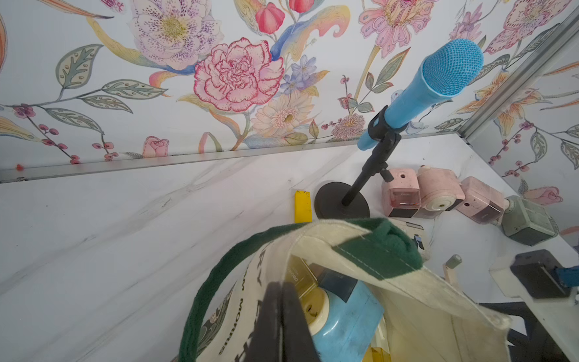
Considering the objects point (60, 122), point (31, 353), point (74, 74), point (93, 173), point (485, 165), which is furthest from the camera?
point (485, 165)

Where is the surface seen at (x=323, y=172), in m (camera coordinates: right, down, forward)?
(0.075, -0.020, 0.497)

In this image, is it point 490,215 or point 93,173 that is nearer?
point 93,173

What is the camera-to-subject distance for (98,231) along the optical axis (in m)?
0.335

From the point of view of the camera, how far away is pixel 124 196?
37.3 cm

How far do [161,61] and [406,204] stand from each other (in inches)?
18.47

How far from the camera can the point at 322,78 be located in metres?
0.426

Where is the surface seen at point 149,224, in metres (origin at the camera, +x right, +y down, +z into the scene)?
(-0.229, 0.065, 0.356)

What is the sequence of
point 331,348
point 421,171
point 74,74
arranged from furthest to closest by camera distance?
point 421,171 > point 74,74 > point 331,348

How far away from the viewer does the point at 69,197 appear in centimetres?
35.2

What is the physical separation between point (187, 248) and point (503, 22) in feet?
2.439

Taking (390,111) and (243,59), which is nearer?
(390,111)

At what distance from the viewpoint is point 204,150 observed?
1.548 feet

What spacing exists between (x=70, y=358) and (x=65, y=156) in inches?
12.31

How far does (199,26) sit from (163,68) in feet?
0.272

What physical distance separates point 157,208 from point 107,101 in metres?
0.179

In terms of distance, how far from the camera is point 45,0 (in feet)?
0.770

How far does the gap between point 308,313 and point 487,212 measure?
1.613 ft

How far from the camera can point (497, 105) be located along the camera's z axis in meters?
0.661

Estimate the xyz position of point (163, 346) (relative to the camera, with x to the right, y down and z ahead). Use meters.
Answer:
(-0.157, 0.192, 0.279)

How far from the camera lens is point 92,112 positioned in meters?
0.344

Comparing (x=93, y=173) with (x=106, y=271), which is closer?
(x=106, y=271)

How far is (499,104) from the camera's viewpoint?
0.656m
